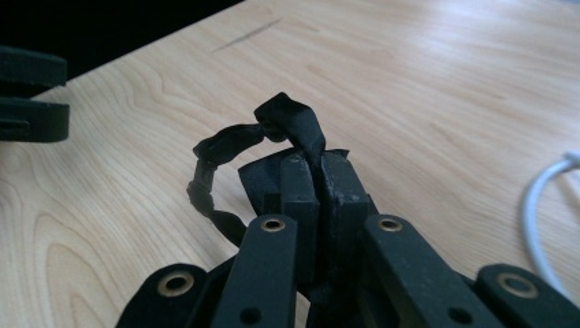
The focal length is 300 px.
camera distance difference the surface at [498, 41] vs the surface at [182, 223]	91 mm
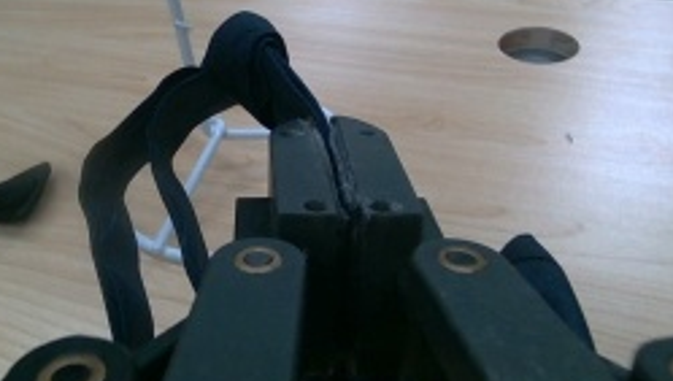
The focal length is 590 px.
camera distance difference the surface at [28, 133] vs the surface at [71, 244]	74 mm
